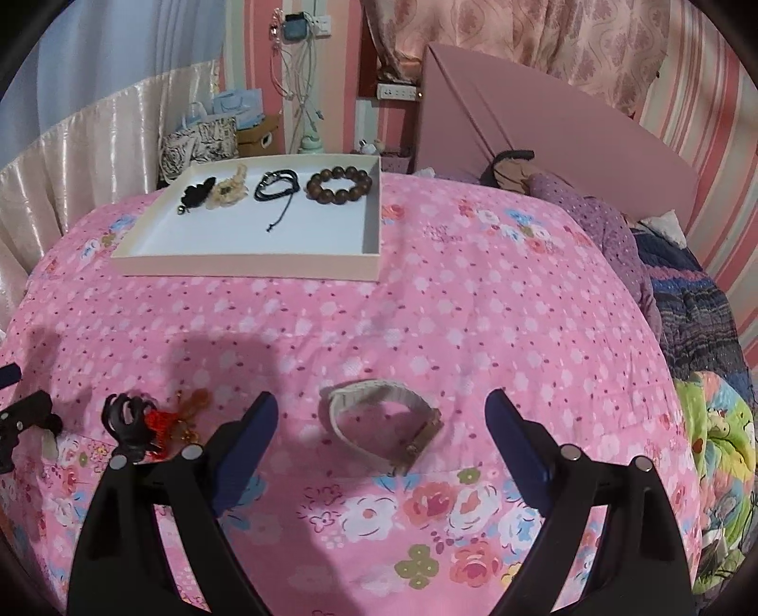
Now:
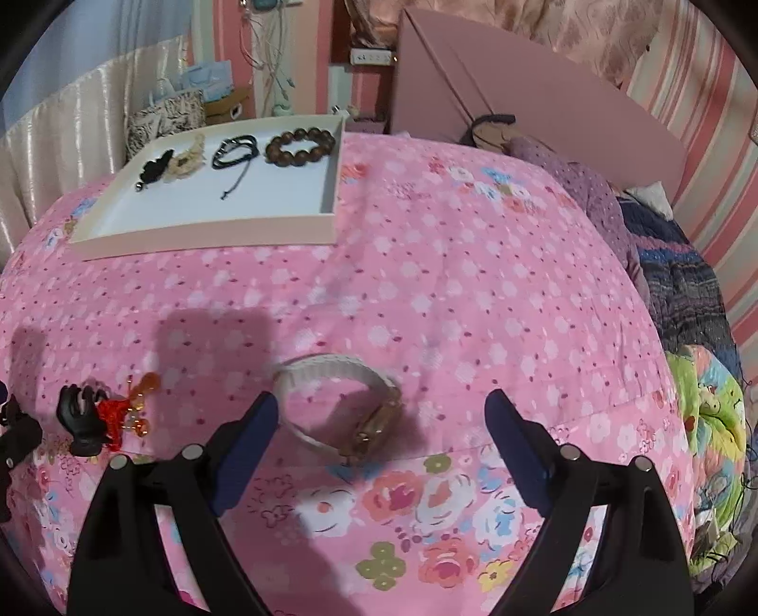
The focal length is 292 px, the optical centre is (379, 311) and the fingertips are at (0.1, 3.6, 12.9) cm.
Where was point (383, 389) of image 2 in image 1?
[425, 411]
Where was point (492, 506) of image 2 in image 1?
[515, 514]
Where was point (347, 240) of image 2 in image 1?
[388, 278]
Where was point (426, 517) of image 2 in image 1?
[458, 523]
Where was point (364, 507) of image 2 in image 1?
[404, 513]
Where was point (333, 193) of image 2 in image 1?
[377, 235]
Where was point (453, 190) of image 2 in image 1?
[481, 233]
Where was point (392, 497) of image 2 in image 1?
[430, 505]
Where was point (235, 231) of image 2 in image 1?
[285, 265]
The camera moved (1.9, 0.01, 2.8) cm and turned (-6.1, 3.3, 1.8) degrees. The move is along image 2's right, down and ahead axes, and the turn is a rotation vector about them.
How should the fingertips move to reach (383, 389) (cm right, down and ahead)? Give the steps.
Same point in image 1: (425, 411)
Lens distortion: too large to triangulate
Depth: about 16.9 cm
Right of the camera = (x - centre x) * depth / focal length = (383 - 379) * 16.9 / 292 = 0.2 cm
Down from the camera = (y - centre y) * depth / focal length = (389 - 311) * 16.9 / 292 = 4.5 cm
Offset = (right, down, depth) - fingertips = (0.2, 4.5, 16.9) - (0.1, 3.6, 12.9) = (0.1, 0.9, 4.0) cm
Between the fingers? no
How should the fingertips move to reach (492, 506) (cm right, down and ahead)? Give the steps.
Same point in image 1: (515, 514)
Lens distortion: too large to triangulate
Depth: about 13.9 cm
Right of the camera: about 6.9 cm
Down from the camera: about 11.9 cm
Offset = (right, down, depth) - fingertips = (6.9, 11.9, 13.9) - (0.1, 3.6, 12.9) = (6.8, 8.3, 1.0) cm
Between the fingers? no
